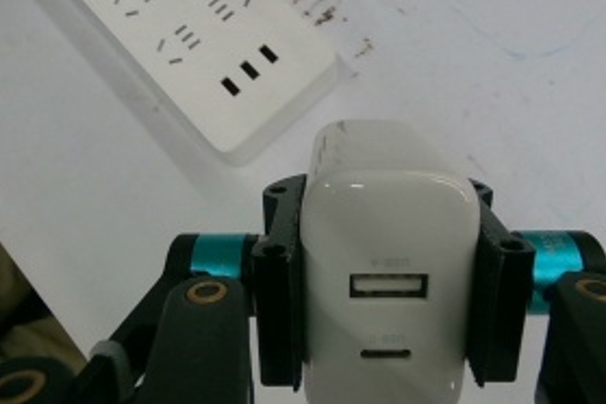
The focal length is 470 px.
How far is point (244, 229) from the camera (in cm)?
27.3
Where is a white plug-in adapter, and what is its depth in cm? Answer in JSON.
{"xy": [389, 205], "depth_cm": 7.6}
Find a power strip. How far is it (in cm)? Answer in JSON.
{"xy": [229, 51], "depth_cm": 26.6}
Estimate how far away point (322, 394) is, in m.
0.087
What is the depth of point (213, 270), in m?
0.083
